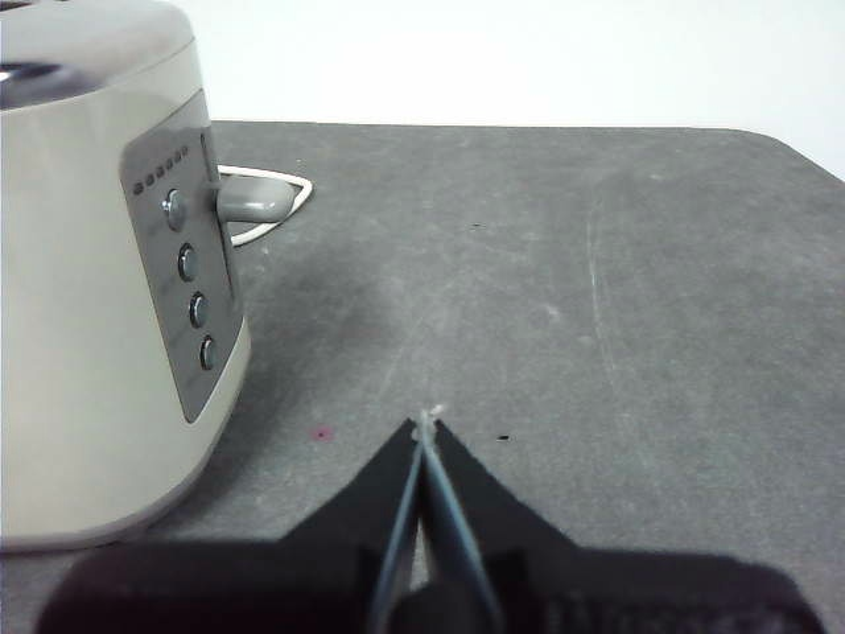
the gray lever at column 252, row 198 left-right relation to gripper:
left
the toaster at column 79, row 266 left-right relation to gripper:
left
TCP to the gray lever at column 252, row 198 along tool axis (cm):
13.5
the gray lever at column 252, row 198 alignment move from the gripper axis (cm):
left 7.5; up 2.8
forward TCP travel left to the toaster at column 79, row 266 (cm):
5.0
